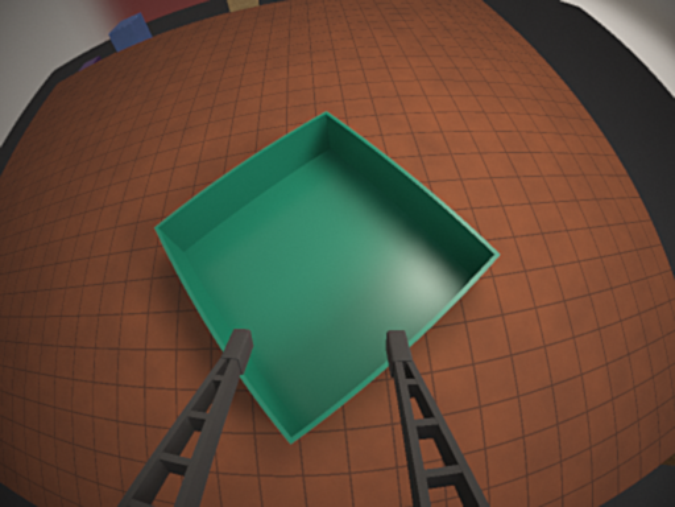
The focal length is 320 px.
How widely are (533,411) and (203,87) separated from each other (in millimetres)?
698

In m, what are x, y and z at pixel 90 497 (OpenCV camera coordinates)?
(-0.305, 0.300, 0.220)

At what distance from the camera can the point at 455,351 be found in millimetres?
285

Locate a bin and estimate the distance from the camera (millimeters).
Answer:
(319, 266), 330 millimeters

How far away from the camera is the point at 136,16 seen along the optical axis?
1.137m

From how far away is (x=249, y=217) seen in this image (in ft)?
1.189

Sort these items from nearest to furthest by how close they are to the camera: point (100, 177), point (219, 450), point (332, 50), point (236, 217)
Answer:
point (219, 450)
point (236, 217)
point (100, 177)
point (332, 50)

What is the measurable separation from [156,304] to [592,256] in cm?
54.1

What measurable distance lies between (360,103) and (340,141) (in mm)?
124

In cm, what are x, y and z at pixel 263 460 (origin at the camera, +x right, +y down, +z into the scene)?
(-7.1, 19.6, 25.1)

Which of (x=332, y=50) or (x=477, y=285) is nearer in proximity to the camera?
(x=477, y=285)

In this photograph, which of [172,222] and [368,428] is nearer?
[368,428]

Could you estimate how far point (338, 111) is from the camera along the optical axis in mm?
436

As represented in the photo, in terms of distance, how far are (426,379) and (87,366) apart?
401mm

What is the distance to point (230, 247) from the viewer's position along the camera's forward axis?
34.7 cm

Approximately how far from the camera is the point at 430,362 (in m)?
0.283

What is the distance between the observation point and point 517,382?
265 mm

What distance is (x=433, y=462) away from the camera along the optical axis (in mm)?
241
